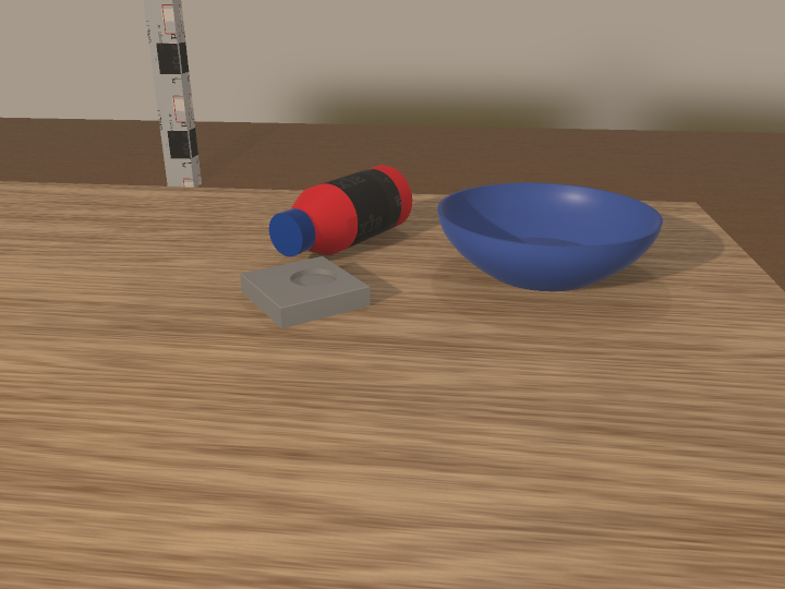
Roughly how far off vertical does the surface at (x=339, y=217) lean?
19°.
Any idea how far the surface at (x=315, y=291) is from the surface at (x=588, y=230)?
21.1 cm.
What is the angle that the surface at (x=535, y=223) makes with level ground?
44°.
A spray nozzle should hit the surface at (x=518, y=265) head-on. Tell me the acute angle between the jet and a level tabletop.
33°.
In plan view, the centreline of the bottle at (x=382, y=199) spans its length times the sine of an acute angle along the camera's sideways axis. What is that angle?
35°.
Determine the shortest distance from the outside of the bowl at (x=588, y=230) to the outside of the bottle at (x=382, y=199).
4.7 cm.
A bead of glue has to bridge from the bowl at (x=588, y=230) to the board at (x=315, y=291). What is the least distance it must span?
6.2 cm.
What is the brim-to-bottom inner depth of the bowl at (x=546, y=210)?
3.4 cm.
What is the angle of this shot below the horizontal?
23°.
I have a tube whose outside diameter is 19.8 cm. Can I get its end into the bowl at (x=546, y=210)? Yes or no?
No.
